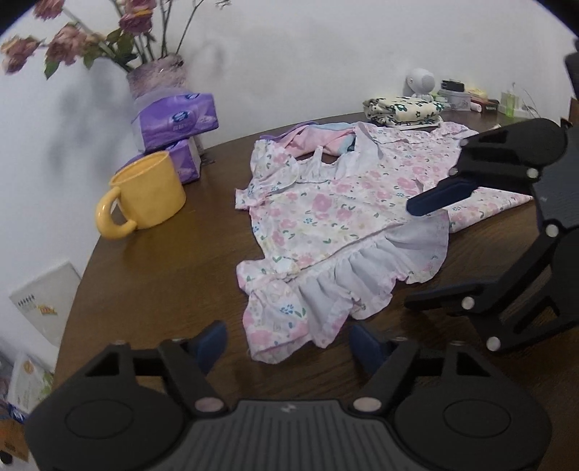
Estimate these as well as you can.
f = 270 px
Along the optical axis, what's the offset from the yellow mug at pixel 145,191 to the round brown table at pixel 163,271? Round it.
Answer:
-5 cm.
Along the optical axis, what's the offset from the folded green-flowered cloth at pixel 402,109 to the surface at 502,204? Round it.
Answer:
-22 cm.
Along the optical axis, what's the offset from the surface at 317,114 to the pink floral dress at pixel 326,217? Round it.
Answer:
-37 cm.
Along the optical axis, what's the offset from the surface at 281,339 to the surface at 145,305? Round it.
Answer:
6 cm.
